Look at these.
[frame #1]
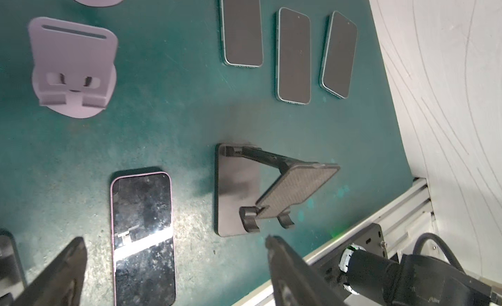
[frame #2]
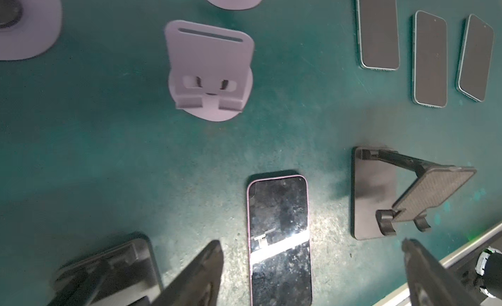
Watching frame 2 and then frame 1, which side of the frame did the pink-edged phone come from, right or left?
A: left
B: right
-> B
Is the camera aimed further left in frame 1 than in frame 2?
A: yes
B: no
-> B
